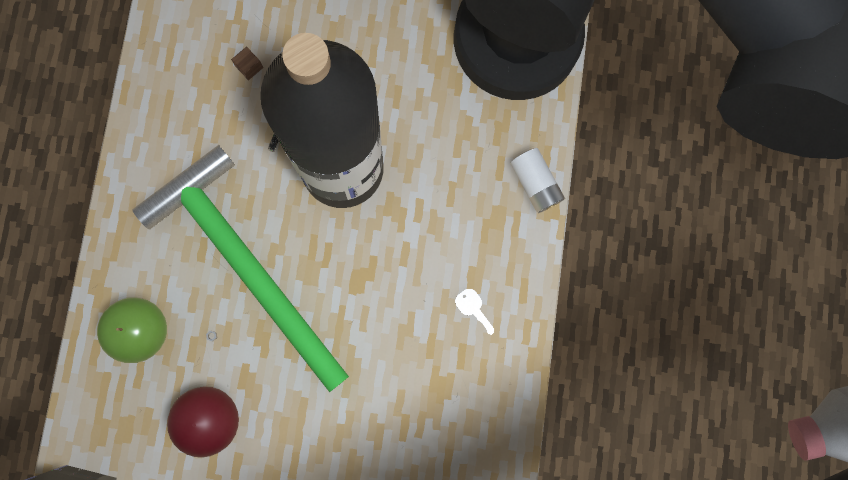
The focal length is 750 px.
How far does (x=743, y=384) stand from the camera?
1681 millimetres

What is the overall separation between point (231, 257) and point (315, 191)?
11.2 cm

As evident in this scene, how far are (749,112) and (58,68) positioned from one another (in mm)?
1647

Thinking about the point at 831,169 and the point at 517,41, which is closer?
the point at 517,41

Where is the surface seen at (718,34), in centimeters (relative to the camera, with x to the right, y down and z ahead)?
(71.1, -49.6, 180.0)

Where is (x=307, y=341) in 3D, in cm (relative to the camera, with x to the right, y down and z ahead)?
(-11.6, 10.1, 74.5)

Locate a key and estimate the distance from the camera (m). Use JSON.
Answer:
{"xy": [472, 307], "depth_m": 0.777}

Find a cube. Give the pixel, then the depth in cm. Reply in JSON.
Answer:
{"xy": [247, 63], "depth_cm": 78.8}

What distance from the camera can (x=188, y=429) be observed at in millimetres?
690

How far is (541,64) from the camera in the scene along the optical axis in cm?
78.4

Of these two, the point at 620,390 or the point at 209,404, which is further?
the point at 620,390

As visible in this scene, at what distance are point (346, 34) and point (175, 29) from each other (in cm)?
18.6

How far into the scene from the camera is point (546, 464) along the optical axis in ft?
5.391

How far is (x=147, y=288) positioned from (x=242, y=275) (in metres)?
0.105

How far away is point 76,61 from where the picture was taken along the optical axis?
5.716 feet

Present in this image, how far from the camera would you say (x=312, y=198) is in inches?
31.16

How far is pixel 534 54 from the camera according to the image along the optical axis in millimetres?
760

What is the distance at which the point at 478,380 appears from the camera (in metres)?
0.769

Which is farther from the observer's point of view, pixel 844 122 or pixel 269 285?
pixel 269 285
